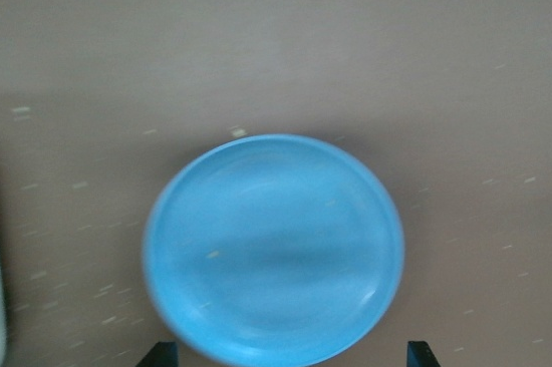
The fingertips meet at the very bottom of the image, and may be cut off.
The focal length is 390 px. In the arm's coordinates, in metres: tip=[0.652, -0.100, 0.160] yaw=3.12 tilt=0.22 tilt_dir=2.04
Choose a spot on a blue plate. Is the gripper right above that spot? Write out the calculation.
Blue plate: at (273, 246)
Spot straight below the gripper: (285, 224)
Offset right in the image ≈ -0.011 m
Offset up in the image ≈ -0.018 m
Image right, in the arm's axes = (cos(yaw), sin(yaw)) = (cos(3.12), sin(3.12)) = (-1.000, 0.022)
Image up, in the arm's axes = (-sin(yaw), cos(yaw)) = (-0.022, -1.000)
Move = offset right * image right + offset up * image up = -0.011 * (-1.000, 0.022) + (-0.018) * (-0.022, -1.000) = (0.011, 0.018) m
Target = tip + move = (0.652, -0.100) + (0.011, 0.018) = (0.663, -0.082) m
Distance to move = sqrt(0.011^2 + 0.018^2) = 0.021 m
Lined up (within 0.02 m)? 0.021 >= 0.02, so no
